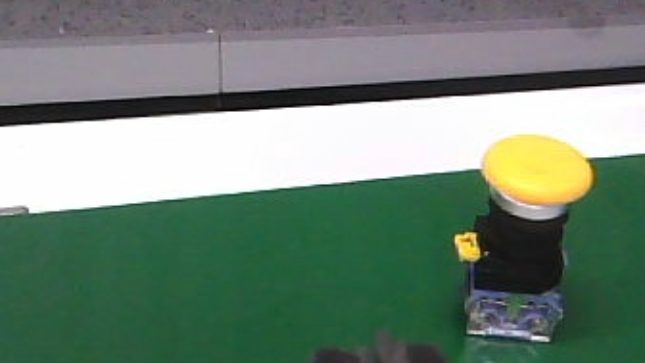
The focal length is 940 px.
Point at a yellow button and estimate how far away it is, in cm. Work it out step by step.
Location: (530, 168)
Edge pixels: (482, 169), (592, 169)
Span in the image = 592 − 482 = 110 px
Actual span ≈ 3.8 cm
Depth = focal length × actual span ÷ span in the image = 940 × 3.8 ÷ 110 = 32.5 cm
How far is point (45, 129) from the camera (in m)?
0.576
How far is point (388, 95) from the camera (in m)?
0.641
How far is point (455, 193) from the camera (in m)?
0.440
